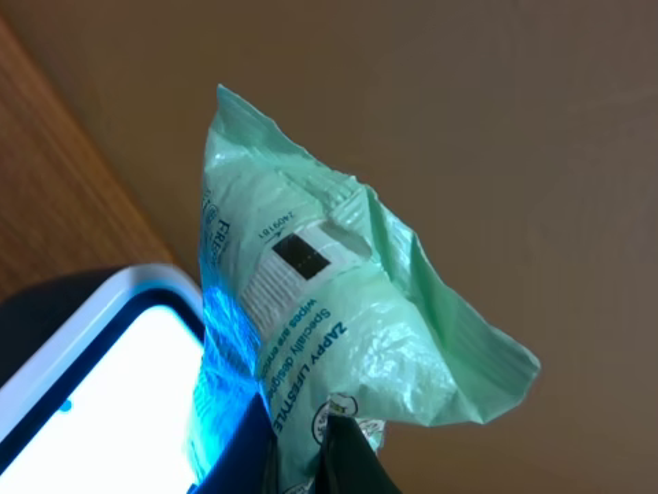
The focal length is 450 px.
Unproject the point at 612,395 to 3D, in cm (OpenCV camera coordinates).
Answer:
(18.0, 9.5, 29.4)

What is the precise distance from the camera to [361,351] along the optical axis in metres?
0.080

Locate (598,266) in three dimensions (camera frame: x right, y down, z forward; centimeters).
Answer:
(13.7, 1.0, 23.5)

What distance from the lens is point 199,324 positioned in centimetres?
15.4

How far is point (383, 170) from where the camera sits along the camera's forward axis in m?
0.221

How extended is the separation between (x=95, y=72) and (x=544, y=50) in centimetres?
20.1

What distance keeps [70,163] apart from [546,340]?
0.285 metres

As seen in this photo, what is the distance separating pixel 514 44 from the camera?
0.579 feet

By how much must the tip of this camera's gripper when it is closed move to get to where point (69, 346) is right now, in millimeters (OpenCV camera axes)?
(-62, -8, 18)

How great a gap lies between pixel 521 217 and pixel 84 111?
0.757ft

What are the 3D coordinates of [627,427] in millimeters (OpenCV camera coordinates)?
(200, 121, 310)

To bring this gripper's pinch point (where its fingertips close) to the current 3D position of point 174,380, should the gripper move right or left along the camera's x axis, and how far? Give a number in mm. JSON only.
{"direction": "left", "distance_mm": 46}

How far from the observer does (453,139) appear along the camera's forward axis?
0.205m

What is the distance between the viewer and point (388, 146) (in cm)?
21.3

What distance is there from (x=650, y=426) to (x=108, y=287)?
0.345 m

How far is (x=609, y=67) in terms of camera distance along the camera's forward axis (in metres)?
0.176

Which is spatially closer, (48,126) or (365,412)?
(365,412)

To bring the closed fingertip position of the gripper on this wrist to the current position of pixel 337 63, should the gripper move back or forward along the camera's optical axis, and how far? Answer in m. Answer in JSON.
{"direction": "forward", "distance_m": 0.098}

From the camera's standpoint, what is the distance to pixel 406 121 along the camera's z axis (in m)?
0.204

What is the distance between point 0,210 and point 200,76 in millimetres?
106

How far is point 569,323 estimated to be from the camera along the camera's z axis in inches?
10.32

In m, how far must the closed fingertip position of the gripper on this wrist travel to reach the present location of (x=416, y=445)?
0.318

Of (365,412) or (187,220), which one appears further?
(187,220)

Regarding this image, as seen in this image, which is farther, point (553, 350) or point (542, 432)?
point (542, 432)

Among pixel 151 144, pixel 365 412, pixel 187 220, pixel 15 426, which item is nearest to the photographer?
pixel 365 412

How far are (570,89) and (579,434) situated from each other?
0.254 m

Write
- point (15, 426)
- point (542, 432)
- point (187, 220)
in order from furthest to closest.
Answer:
point (542, 432) → point (187, 220) → point (15, 426)
